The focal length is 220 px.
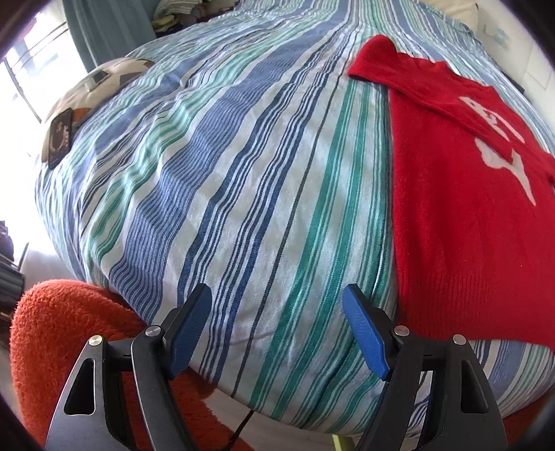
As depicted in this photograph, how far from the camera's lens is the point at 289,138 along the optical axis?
0.170 metres

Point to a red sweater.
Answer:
(464,220)

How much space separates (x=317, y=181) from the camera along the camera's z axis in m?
0.149

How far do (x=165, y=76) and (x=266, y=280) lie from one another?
1.366 feet

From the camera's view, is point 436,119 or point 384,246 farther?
point 436,119

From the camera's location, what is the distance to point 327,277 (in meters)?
0.121

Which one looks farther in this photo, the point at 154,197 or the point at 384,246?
the point at 154,197

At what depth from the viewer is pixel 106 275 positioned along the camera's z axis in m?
0.131

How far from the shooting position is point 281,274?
12.5 centimetres

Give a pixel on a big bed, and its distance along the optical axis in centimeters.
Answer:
(225, 193), 15.1 centimeters

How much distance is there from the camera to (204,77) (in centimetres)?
26.4

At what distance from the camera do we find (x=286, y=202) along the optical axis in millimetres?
143

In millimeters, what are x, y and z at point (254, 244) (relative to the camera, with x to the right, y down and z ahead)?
(-15, 12, 133)

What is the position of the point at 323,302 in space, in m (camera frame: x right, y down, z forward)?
(0.026, 0.044, 0.116)

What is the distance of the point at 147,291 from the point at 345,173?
0.169 metres

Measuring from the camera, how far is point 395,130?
16.5 cm

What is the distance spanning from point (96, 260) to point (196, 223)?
104mm

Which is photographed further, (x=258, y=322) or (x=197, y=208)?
(x=197, y=208)

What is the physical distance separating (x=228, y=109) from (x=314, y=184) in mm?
130
